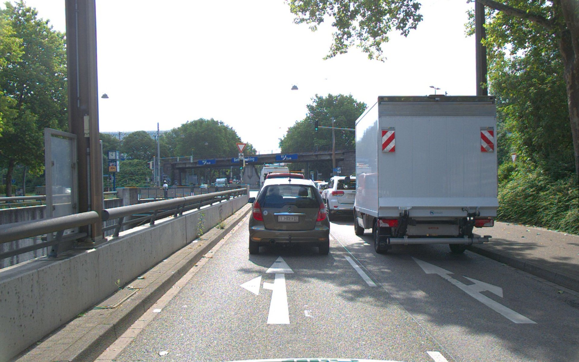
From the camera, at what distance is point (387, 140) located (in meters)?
9.74

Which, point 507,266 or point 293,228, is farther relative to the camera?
point 293,228

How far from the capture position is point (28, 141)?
3930 cm

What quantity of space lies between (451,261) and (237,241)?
5.43m

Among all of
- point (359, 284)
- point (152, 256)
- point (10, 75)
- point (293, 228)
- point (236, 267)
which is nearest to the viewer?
point (359, 284)

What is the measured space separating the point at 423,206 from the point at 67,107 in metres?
41.7

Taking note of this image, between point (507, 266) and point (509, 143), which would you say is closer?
point (507, 266)

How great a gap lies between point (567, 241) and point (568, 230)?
1.98 m

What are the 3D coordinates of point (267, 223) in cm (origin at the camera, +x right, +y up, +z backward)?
(-56, -90, -1018)

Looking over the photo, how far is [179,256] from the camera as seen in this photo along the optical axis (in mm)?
9102

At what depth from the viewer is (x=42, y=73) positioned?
40974 millimetres

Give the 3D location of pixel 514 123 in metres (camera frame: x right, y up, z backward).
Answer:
(8.22, 1.93, -18.15)

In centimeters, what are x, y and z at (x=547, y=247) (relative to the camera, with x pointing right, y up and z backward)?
(526, -137, -1013)

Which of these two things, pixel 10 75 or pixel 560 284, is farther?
pixel 10 75

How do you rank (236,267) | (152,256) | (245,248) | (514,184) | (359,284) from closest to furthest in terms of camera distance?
1. (359,284)
2. (152,256)
3. (236,267)
4. (245,248)
5. (514,184)

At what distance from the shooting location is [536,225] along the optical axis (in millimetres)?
14147

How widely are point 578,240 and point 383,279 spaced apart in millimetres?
5797

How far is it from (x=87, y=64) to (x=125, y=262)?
8.13ft

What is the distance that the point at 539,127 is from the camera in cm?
1634

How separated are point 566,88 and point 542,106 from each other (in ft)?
7.02

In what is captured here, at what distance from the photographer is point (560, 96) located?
15513mm

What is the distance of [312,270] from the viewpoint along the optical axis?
8516 millimetres

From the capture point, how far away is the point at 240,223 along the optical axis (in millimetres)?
17918
